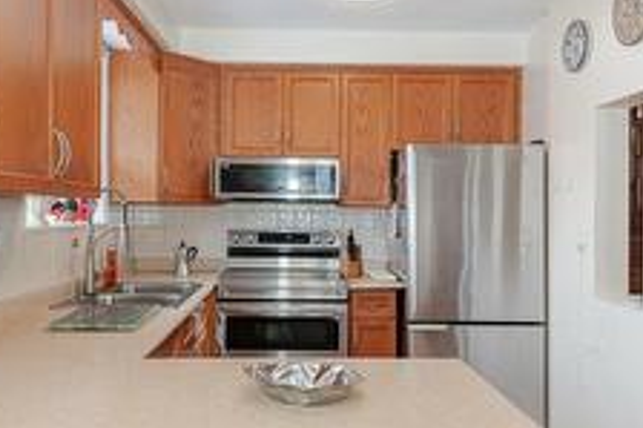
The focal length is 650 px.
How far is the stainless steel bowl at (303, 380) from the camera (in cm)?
137.2
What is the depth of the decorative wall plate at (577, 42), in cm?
316.5
